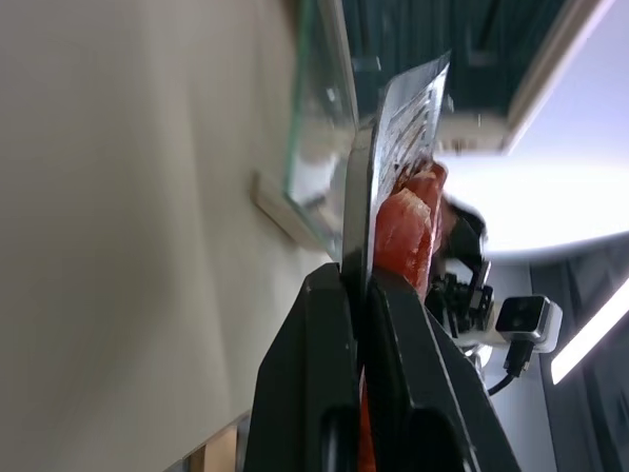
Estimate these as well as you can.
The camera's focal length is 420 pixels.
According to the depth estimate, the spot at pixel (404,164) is 5.6 inches from the camera.
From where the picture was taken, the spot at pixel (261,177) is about 8.5 inches away.
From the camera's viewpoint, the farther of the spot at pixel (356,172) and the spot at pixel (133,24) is the spot at pixel (133,24).
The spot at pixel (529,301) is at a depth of 14.8 inches.
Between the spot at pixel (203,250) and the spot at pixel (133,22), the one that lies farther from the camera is the spot at pixel (203,250).
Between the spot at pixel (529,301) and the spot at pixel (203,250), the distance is 12.7 inches.
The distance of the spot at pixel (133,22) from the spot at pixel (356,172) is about 3.7 inches.
